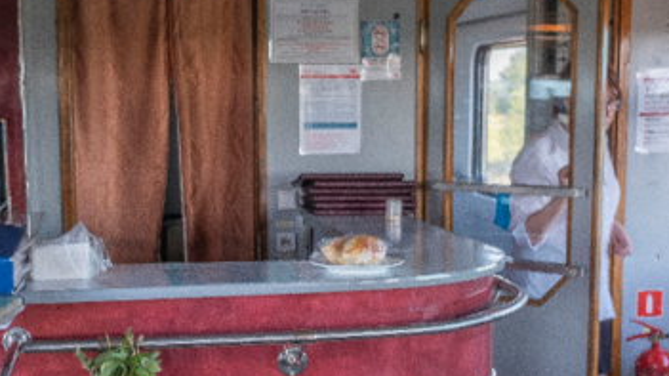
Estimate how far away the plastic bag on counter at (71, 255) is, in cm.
257.3
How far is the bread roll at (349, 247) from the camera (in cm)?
272.9
